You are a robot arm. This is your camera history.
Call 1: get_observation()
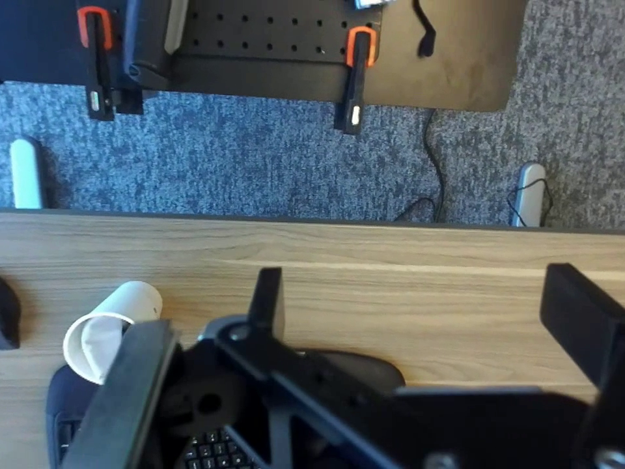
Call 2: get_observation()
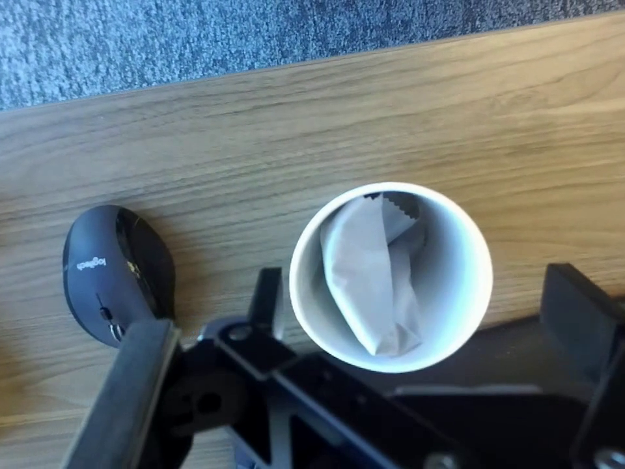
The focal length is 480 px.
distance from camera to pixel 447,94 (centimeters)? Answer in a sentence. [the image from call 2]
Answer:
That's 29.2 centimeters.
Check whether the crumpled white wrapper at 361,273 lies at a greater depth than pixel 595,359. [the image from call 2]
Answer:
Yes.
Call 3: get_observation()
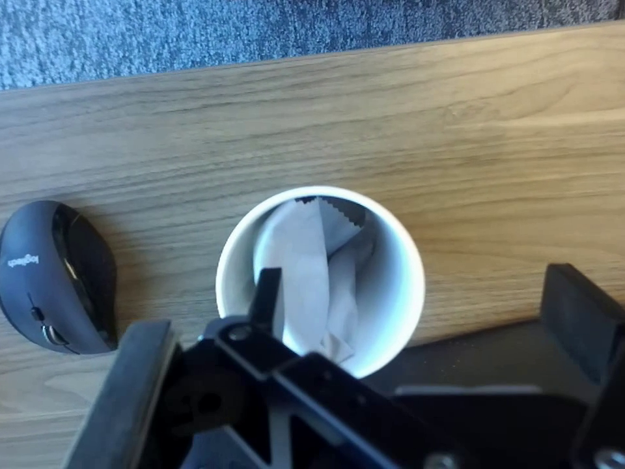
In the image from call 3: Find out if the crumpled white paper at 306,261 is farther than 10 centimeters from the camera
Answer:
Yes.
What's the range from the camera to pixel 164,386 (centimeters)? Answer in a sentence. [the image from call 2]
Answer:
The depth is 9.9 centimeters.
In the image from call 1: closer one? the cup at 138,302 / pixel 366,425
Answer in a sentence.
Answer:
Pixel 366,425 is closer to the camera.
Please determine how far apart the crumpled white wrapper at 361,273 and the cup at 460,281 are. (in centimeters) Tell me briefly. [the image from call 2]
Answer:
Close to 5.0 centimeters.
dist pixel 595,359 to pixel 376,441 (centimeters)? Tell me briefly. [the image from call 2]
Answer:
Just about 8.8 centimeters.
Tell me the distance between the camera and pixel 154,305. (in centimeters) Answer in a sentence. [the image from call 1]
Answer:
Its depth is about 57.8 centimeters.
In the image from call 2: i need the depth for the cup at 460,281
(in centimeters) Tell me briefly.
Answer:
Approximately 23.2 centimeters.
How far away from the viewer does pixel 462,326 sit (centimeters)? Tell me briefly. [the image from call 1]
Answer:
63.5 centimeters from the camera.
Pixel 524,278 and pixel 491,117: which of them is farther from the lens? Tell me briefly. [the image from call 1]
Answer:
Pixel 491,117.
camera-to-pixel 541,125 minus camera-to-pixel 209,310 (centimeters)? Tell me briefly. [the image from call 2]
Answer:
Just about -5.2 centimeters.
